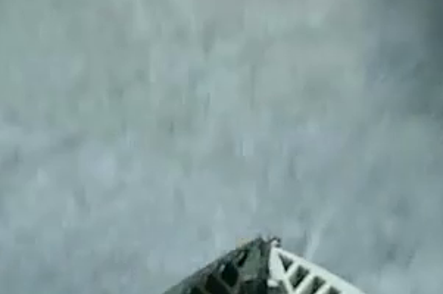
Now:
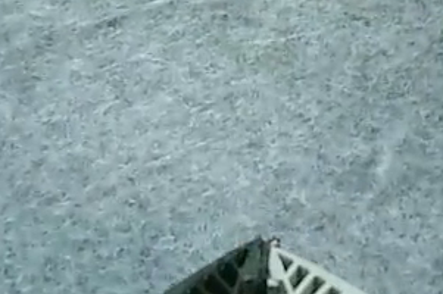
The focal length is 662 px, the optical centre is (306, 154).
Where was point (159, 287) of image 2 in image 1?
out of view
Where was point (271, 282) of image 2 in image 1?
on the gripper
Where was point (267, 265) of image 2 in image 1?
on the gripper
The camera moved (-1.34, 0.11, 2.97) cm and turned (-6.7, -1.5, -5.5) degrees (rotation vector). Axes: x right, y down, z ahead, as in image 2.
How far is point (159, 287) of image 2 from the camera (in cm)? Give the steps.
Same point in image 1: out of view, so can't triangulate
Estimated depth ≈ 16.9 cm
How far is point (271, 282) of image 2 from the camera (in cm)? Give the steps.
Same point in image 1: it moves with the camera, so can't triangulate
Estimated depth ≈ 12.0 cm
